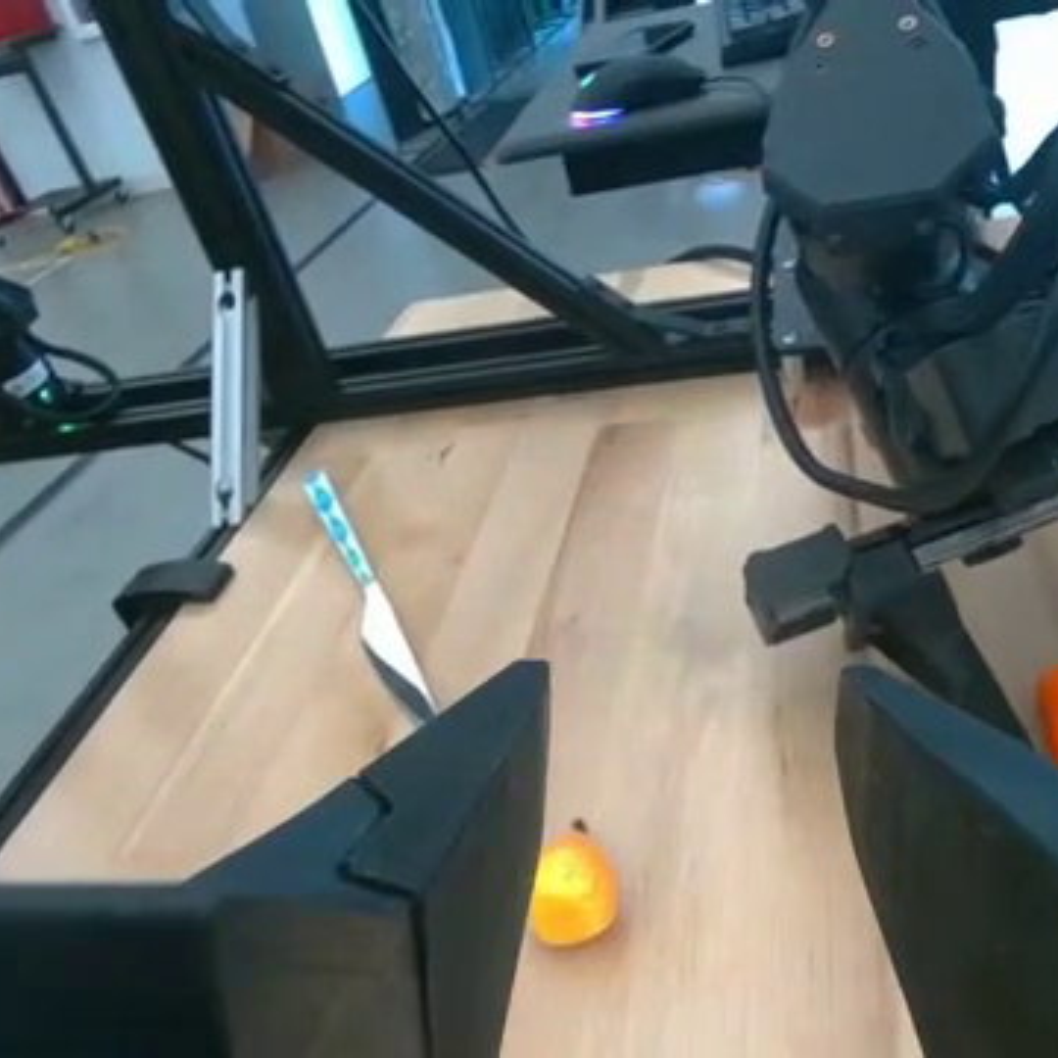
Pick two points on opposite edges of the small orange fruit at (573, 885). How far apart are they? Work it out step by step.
True span ≈ 3.1 cm
Opposite edges: (573, 833), (573, 944)
Apparent span = 944 − 833 = 111 px
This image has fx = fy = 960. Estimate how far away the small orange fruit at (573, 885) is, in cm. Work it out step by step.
Depth = focal length × true span ÷ apparent span = 960 × 3.1 ÷ 111 = 26.8 cm
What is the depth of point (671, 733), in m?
0.344
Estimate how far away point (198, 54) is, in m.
0.486
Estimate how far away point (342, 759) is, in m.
0.368
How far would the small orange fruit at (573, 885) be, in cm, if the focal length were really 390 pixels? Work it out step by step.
Depth = focal length × true span ÷ apparent span = 390 × 3.1 ÷ 111 = 10.9 cm
